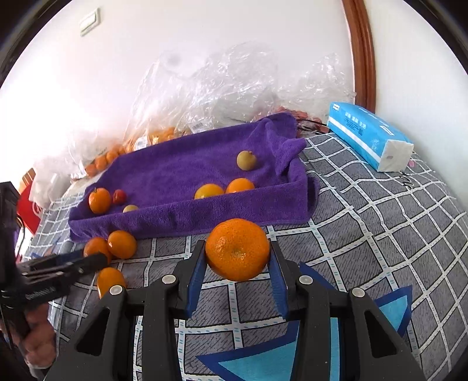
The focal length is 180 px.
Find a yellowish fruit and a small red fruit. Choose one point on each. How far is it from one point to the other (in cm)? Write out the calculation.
Yellowish fruit: at (246, 159), depth ~ 24.1 cm
Small red fruit: at (119, 197), depth ~ 23.4 cm
Offset in the image plane ~ 20.0 cm
Depth offset = 24.1 - 23.4 = 0.7 cm
Total distance = sqrt(offset in the image plane**2 + depth offset**2) = sqrt(20.0**2 + 0.7**2) = 20.0 cm
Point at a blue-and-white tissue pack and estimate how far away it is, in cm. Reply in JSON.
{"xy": [380, 143], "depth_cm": 17.7}
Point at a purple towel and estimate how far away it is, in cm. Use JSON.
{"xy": [160, 178], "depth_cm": 28.2}
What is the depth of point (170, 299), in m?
0.07
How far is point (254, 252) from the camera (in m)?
0.10
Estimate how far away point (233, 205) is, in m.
0.17
